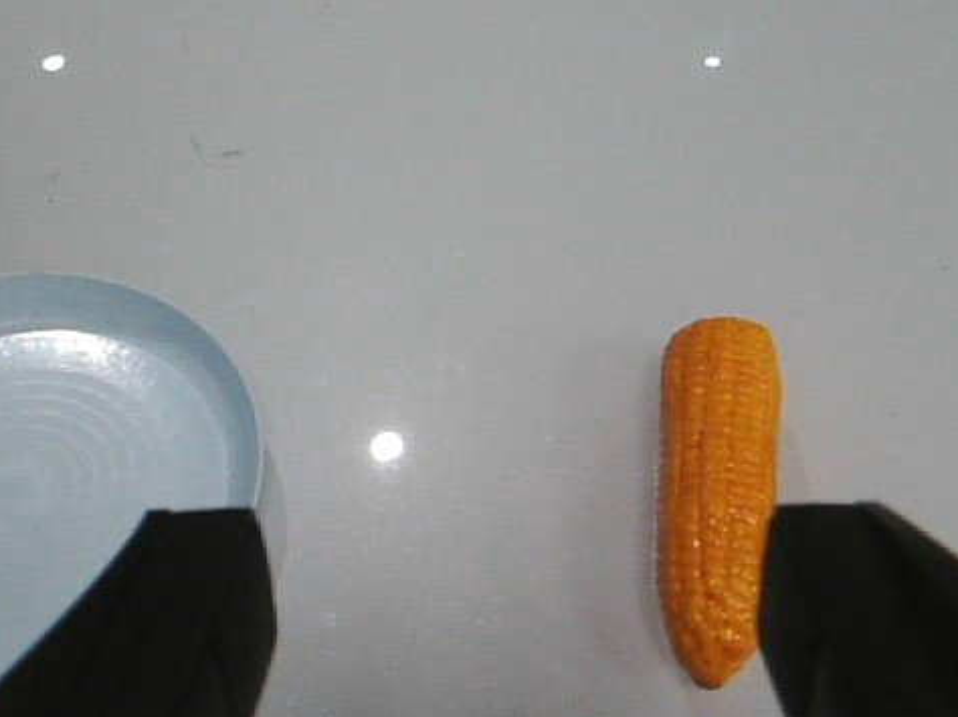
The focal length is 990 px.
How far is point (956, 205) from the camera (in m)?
0.46
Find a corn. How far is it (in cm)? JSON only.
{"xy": [720, 362], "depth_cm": 36.1}
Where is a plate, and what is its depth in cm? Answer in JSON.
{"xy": [45, 406], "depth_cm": 42.1}
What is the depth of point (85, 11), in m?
0.61
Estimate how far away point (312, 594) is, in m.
0.36
